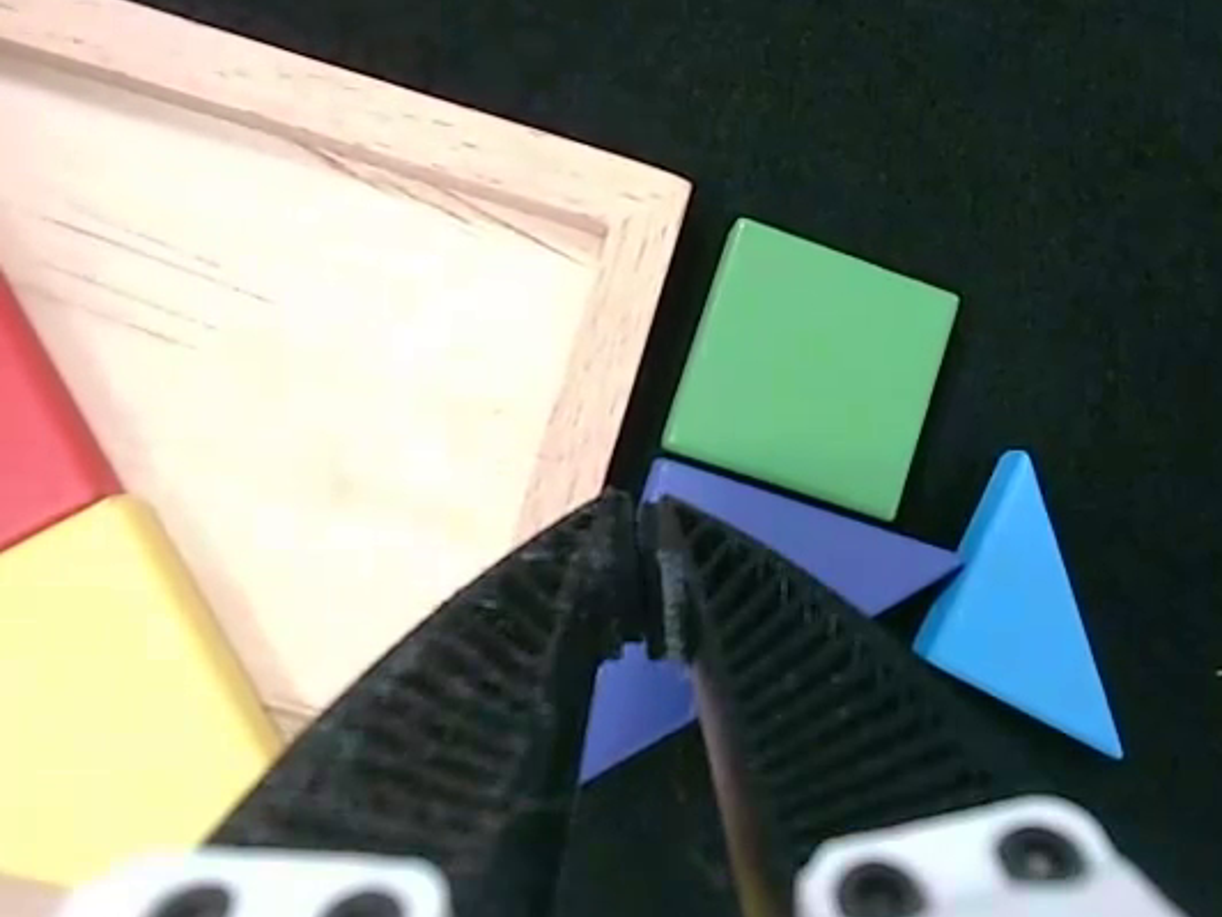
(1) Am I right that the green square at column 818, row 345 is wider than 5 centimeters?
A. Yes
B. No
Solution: B. No
